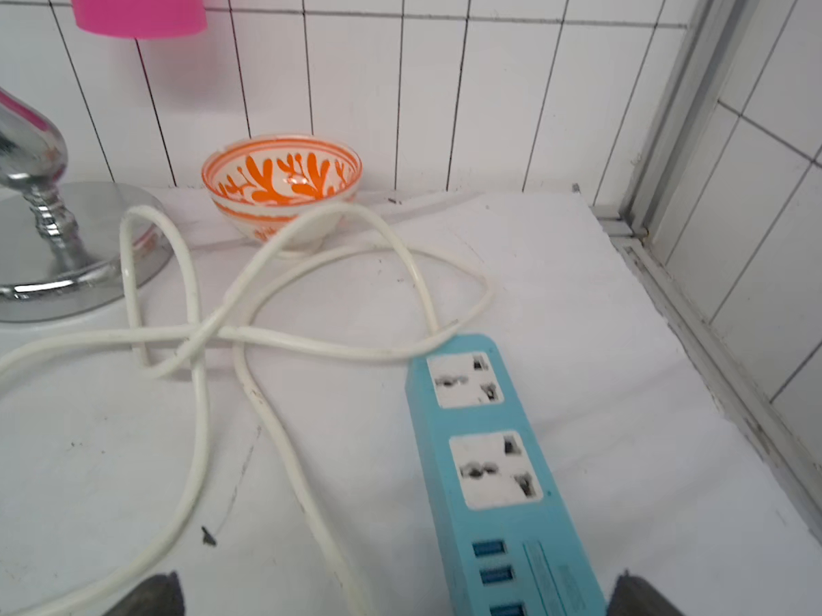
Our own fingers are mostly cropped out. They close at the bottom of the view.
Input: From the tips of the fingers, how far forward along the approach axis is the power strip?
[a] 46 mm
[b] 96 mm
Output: a
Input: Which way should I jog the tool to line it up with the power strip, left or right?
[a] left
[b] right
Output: b
